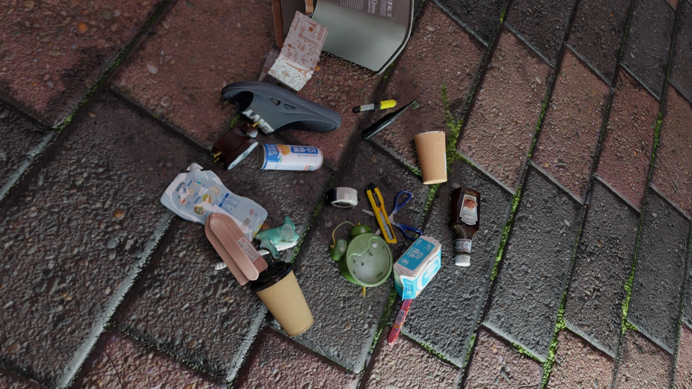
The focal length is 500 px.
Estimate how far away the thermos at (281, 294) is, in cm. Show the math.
Opposite edges: (264, 270), (310, 327)
Real size parallel to the image plane ≈ 14.5 cm
Size in the image = √((310 - 264)² + (327 - 270)²) = 73 px
Distance = focal length × real size / size in the image = 500 × 14.5 / 73 = 99.3 cm
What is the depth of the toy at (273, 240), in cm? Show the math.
Opposite edges: (260, 248), (294, 224)
Real size parallel to the image plane ≈ 8.4 cm
Size in the image = √((294 - 260)² + (248 - 224)²) = 42 px
Distance = focal length × real size / size in the image = 500 × 8.4 / 42 = 100.0 cm
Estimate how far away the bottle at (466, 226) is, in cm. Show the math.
Opposite edges: (465, 187), (463, 266)
Real size parallel to the image plane ≈ 19.9 cm
Size in the image = √((465 - 463)² + (266 - 187)²) = 79 px
Distance = focal length × real size / size in the image = 500 × 19.9 / 79 = 125.9 cm
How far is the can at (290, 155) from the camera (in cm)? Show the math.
Opposite edges: (257, 156), (323, 158)
Real size parallel to the image plane ≈ 14.1 cm
Size in the image = √((323 - 257)² + (158 - 156)²) = 66 px
Distance = focal length × real size / size in the image = 500 × 14.1 / 66 = 106.8 cm
